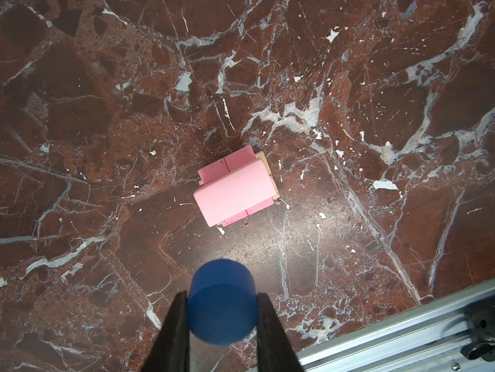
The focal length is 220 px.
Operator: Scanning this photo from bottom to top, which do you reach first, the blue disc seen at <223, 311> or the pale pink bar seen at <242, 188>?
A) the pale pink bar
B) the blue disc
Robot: B
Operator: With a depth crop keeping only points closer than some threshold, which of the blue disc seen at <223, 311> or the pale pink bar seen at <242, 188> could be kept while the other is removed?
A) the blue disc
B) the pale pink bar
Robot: A
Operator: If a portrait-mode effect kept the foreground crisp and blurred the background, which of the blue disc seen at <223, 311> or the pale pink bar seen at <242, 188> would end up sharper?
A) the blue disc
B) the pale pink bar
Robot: A
